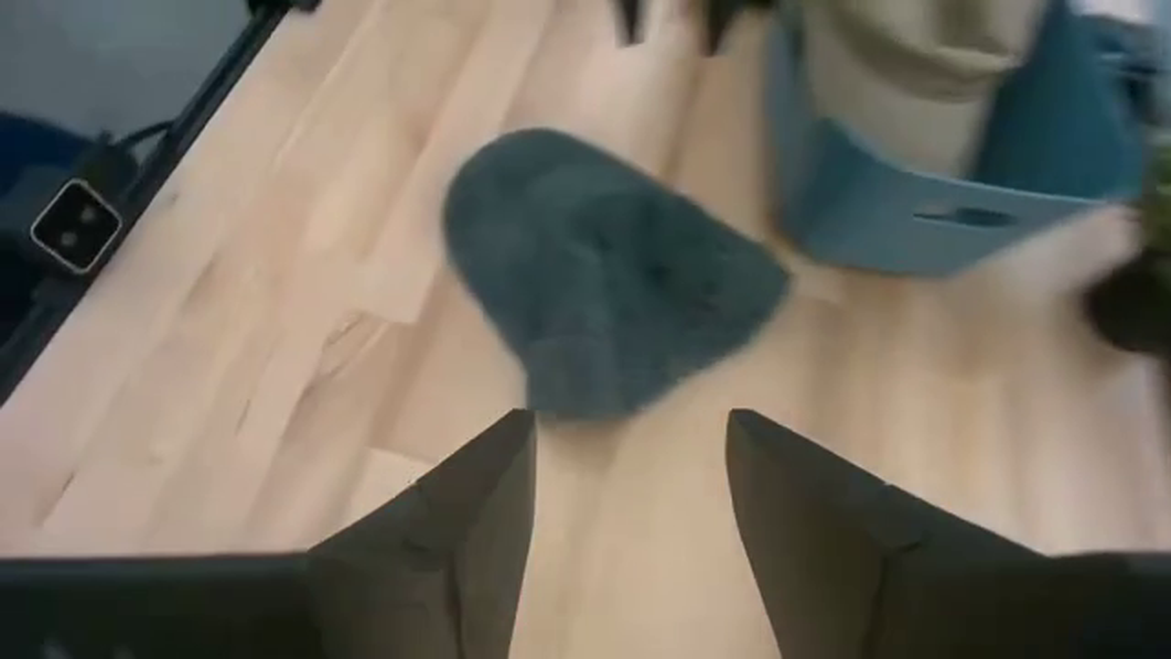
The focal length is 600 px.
Tell me the coordinates of the grey hat in the camera's frame of reference, where the axes are x right, y down, z forward, in mm.
(24, -25, 346)
